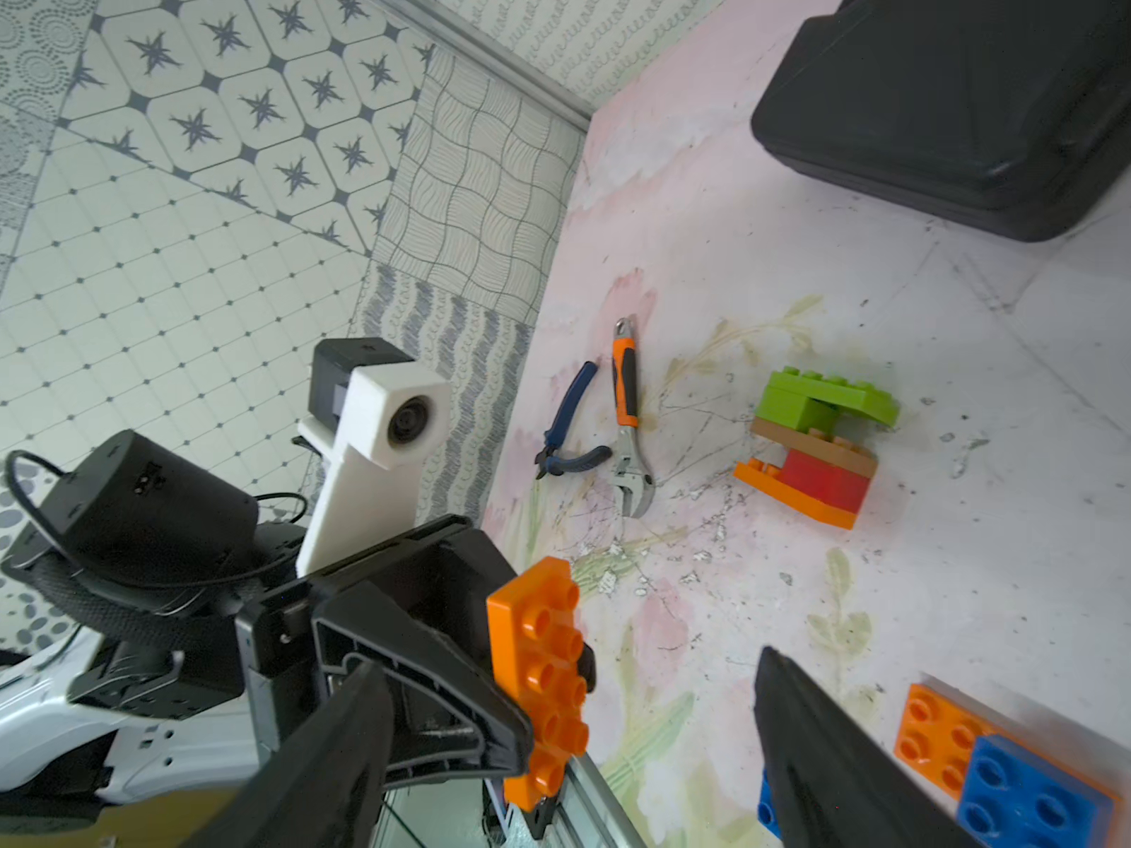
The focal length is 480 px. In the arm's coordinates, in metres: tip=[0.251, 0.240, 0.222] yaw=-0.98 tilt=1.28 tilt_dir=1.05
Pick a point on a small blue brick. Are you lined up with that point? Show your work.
Small blue brick: at (1024, 805)
Where the gripper would land, going straight down: (1002, 720)
Offset right in the picture ≈ 0.006 m
Offset up in the picture ≈ -0.025 m
Picture right, in the arm's axes = (cos(yaw), sin(yaw)) = (cos(-0.98), sin(-0.98)) = (0.557, -0.830)
Picture up, in the arm's axes = (-sin(yaw), cos(yaw)) = (0.830, 0.557)
Move = offset right * picture right + offset up * picture up = 0.006 * (0.557, -0.830) + (-0.025) * (0.830, 0.557) = (-0.017, -0.019) m
New position = tip + move = (0.251, 0.240) + (-0.017, -0.019) = (0.234, 0.221) m
Length of the move = sqrt((-0.017)^2 + (-0.019)^2) = 0.025 m
Lined up (within 0.02 m)? 0.025 >= 0.02, so no
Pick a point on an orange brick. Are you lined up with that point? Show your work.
Orange brick: at (529, 610)
Where the gripper would land, going straight down: (1002, 720)
Offset right in the picture ≈ -0.040 m
Offset up in the picture ≈ 0.021 m
Picture right, in the arm's axes = (cos(yaw), sin(yaw)) = (cos(-0.98), sin(-0.98)) = (0.557, -0.830)
Picture up, in the arm's axes = (-sin(yaw), cos(yaw)) = (0.830, 0.557)
Move = offset right * picture right + offset up * picture up = -0.040 * (0.557, -0.830) + 0.021 * (0.830, 0.557) = (-0.005, 0.045) m
New position = tip + move = (0.251, 0.240) + (-0.005, 0.045) = (0.246, 0.285) m
Length of the move = sqrt((-0.005)^2 + 0.045^2) = 0.045 m
Lined up (within 0.02 m)? 0.045 >= 0.02, so no
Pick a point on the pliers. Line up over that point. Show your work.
Pliers: at (553, 466)
Where the gripper would land, going straight down: (1002, 720)
Offset right in the picture ≈ -0.324 m
Offset up in the picture ≈ 0.237 m
Picture right, in the arm's axes = (cos(yaw), sin(yaw)) = (cos(-0.98), sin(-0.98)) = (0.557, -0.830)
Picture up, in the arm's axes = (-sin(yaw), cos(yaw)) = (0.830, 0.557)
Move = offset right * picture right + offset up * picture up = -0.324 * (0.557, -0.830) + 0.237 * (0.830, 0.557) = (0.016, 0.401) m
New position = tip + move = (0.251, 0.240) + (0.016, 0.401) = (0.267, 0.641) m
Length of the move = sqrt(0.016^2 + 0.401^2) = 0.401 m
Lined up to begin with (within 0.02 m)? 0.401 >= 0.02, so no
